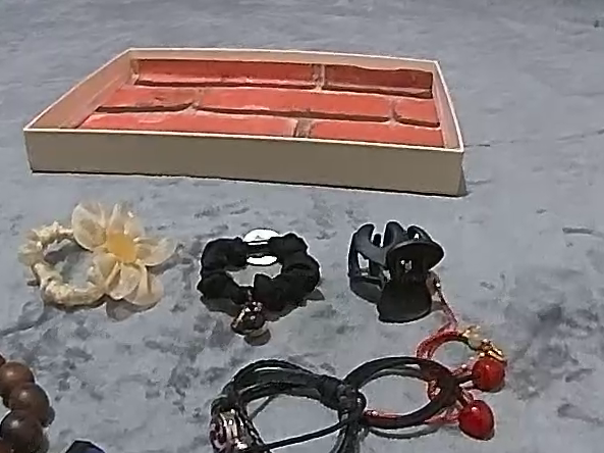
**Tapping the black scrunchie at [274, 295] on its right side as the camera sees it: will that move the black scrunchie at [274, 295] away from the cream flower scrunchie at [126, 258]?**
No

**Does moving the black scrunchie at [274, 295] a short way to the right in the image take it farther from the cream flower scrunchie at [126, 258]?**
Yes

